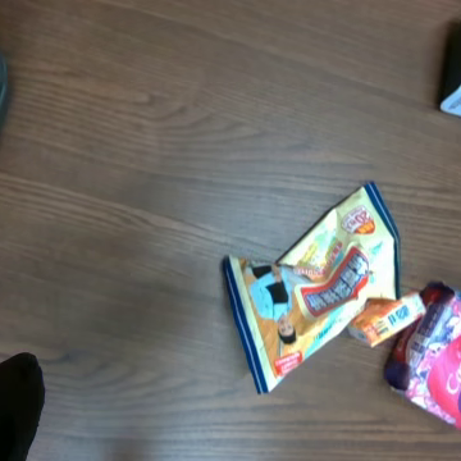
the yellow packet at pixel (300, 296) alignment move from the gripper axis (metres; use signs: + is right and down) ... [0.045, 0.171]
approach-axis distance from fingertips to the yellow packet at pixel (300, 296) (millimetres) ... 278
